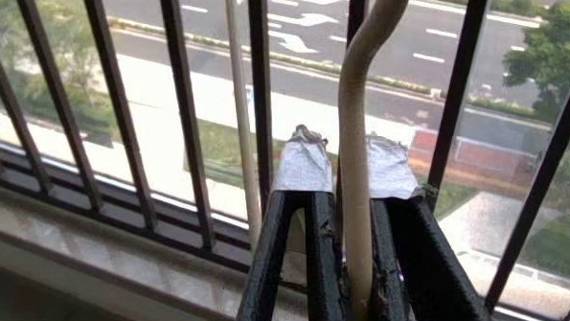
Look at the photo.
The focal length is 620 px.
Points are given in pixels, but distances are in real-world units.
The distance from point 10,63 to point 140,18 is 36 cm.
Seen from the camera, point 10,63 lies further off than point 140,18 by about 21 cm.
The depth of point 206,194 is 113 cm.
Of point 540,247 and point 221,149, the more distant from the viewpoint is point 221,149.
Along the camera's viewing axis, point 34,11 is 102 cm out.
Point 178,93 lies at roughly 99 cm from the camera.
